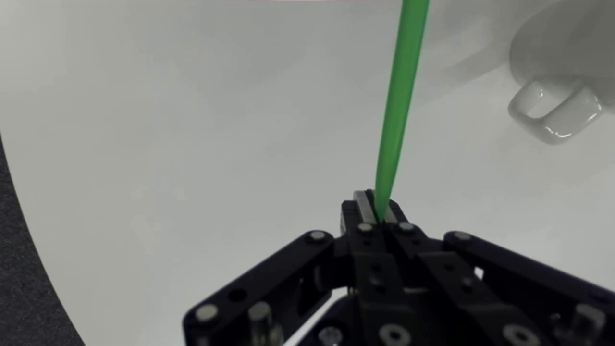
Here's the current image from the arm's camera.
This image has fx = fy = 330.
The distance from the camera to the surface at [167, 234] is 0.297 meters.
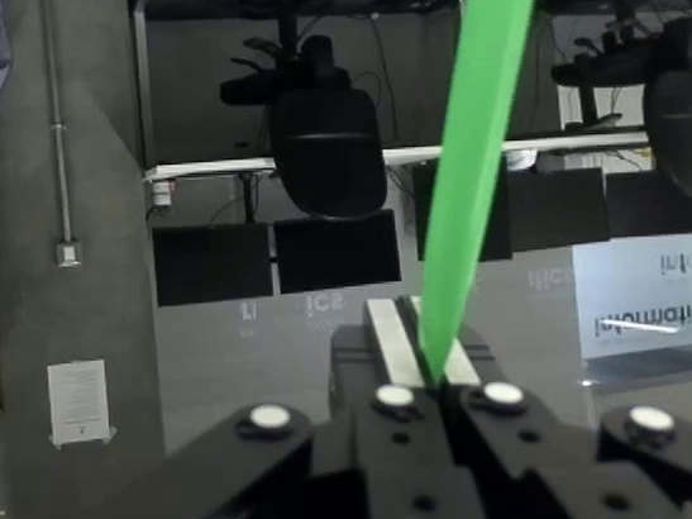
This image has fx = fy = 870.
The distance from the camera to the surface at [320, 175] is 3.138 meters.
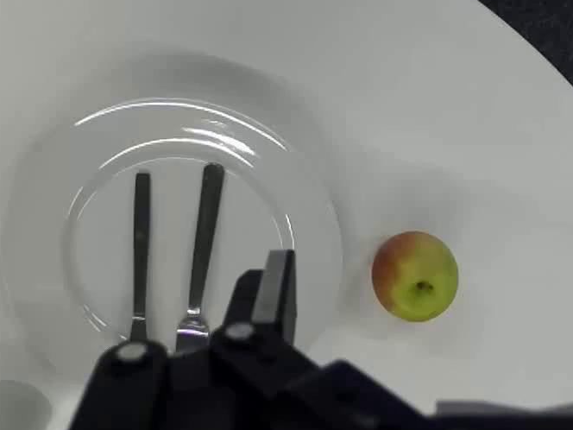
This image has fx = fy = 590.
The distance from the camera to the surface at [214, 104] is 0.440 meters.
